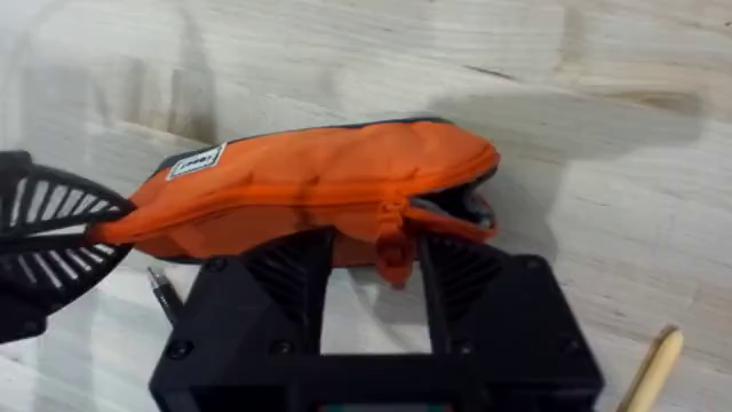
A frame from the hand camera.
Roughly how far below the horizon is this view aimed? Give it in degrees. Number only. 76
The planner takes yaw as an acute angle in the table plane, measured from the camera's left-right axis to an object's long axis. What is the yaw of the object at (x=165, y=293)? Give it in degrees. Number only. 57
